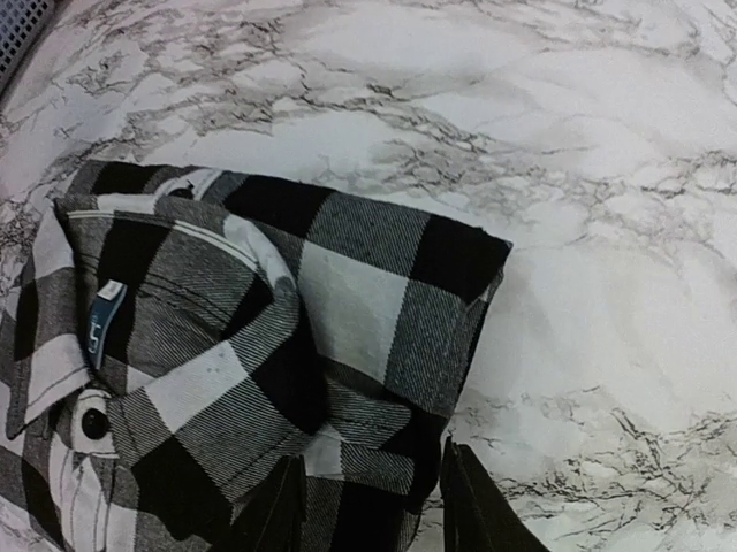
Prompt: Seen from the camera, would moving rightward make the gripper's sideways miss of the button at <96, 424> worse?
A: no
B: yes
Response: B

Prompt: With pixel x increasing to the right, is the button at <96, 424>'s x-coordinate minus the image centre's x negative or positive?
A: negative
B: positive
Response: A

